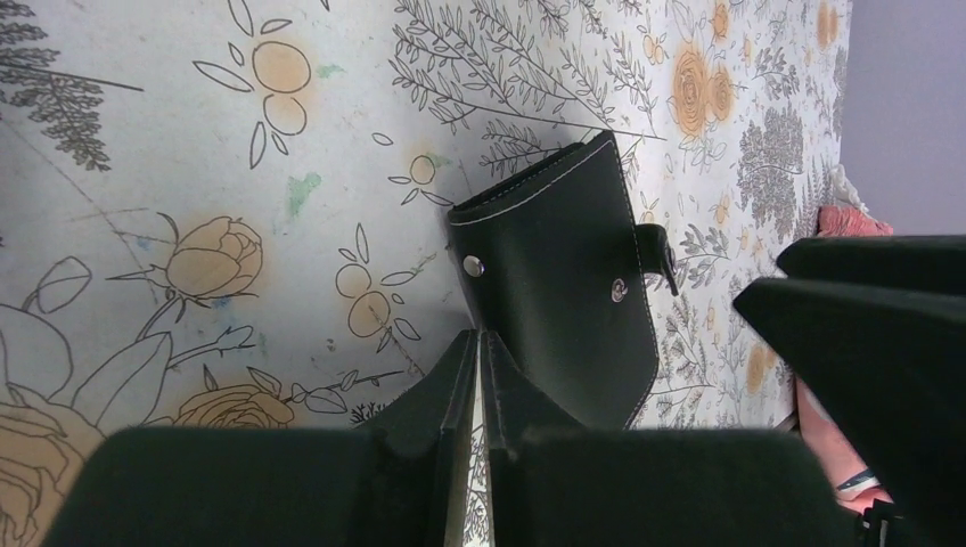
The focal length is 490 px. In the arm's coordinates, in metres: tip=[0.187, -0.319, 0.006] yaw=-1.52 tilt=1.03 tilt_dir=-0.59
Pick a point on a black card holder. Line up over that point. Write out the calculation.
Black card holder: pixel (558, 253)
Spot straight below the gripper: (477, 340)
Offset right in the picture ≈ 0.022 m
Offset up in the picture ≈ 0.026 m
Picture right, in the arm's axes = (cos(yaw), sin(yaw)) = (cos(-1.52), sin(-1.52)) = (0.051, -0.999)
Picture up, in the arm's axes = (-sin(yaw), cos(yaw)) = (0.999, 0.051)
Move = offset right × picture right + offset up × picture up = 0.022 × (0.051, -0.999) + 0.026 × (0.999, 0.051) = (0.027, -0.021) m
Goal = tip + move = (0.187, -0.319) + (0.027, -0.021) = (0.214, -0.340) m
Length of the move = √(0.027² + (-0.021)²) = 0.034 m
Lined up already (within 0.02 m)? 0.034 ≥ 0.02, so no
